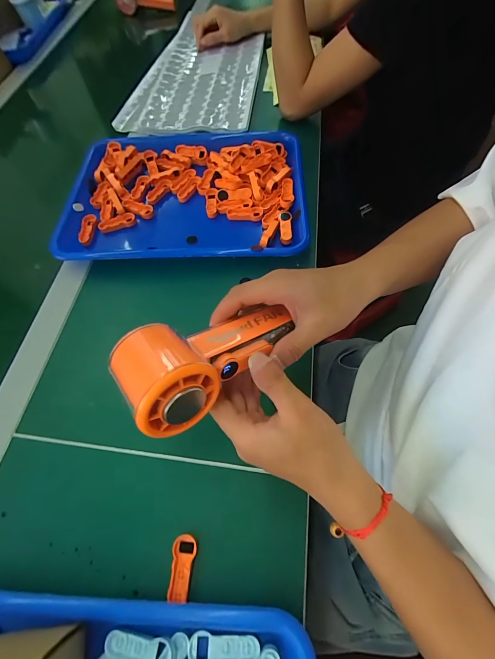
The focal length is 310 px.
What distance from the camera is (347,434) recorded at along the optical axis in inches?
13.65

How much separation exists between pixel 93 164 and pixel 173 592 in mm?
529

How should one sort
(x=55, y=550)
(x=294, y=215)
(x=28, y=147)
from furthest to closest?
(x=28, y=147) → (x=294, y=215) → (x=55, y=550)

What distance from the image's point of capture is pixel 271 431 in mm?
207

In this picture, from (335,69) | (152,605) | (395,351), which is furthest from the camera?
(335,69)

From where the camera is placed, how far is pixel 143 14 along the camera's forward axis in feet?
2.274

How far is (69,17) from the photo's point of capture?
0.708 metres

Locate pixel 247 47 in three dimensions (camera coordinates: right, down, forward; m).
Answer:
(0.001, -0.599, 0.649)

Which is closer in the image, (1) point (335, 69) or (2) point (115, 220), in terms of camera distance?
(2) point (115, 220)

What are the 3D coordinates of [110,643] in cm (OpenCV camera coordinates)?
(-9.9, 22.8, 22.2)

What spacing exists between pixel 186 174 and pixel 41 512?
0.455 m

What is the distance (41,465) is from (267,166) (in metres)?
0.469

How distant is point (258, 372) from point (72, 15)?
994mm

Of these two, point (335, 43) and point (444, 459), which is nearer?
point (444, 459)

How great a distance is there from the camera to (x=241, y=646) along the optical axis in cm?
22.3

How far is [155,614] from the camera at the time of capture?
0.716 feet

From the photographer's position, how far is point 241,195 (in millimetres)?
434

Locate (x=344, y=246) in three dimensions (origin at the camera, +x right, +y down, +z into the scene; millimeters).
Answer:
(334, -288, 1060)

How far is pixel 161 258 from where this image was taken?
15.09 inches

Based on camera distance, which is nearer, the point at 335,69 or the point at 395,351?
the point at 395,351

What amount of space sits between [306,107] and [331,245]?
1.944 feet

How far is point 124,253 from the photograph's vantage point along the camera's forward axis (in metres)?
0.378

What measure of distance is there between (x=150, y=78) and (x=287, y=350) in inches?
25.25
